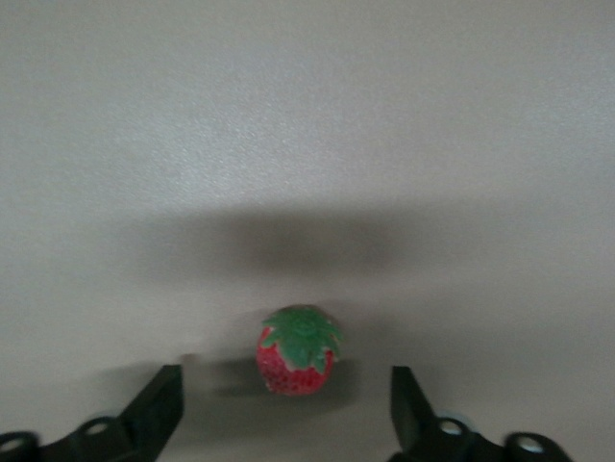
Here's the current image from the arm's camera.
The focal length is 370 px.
Question: the red strawberry less than 10mm from the end effector fingertips
A. Yes
B. No
Answer: B.

